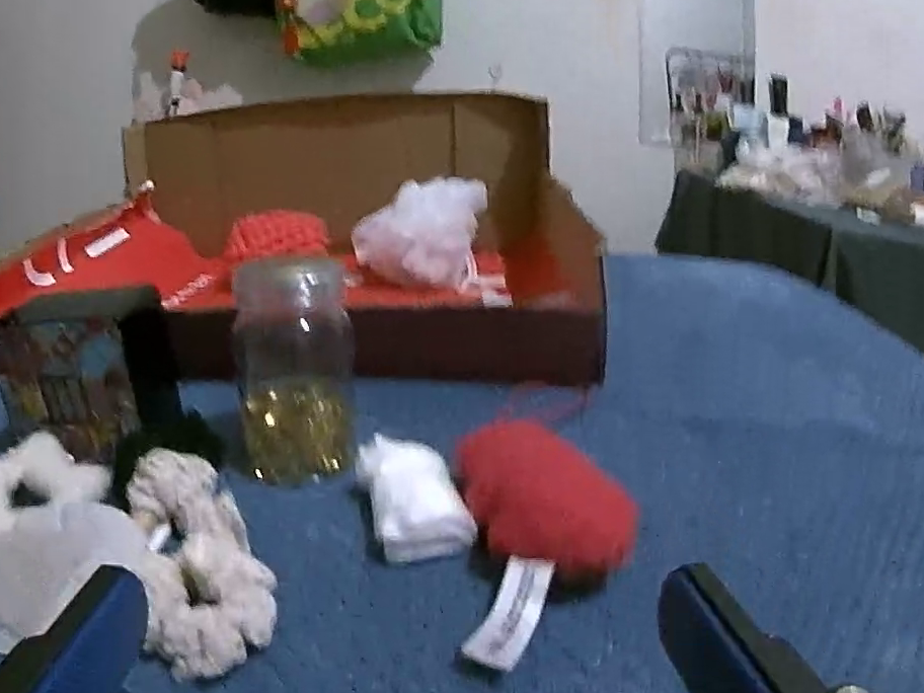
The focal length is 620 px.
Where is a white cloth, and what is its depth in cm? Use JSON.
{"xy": [417, 510], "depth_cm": 18.0}
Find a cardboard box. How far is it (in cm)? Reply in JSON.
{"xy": [333, 157], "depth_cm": 49.7}
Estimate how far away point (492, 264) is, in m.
0.491
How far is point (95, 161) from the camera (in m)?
1.374
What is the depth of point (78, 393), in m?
0.218
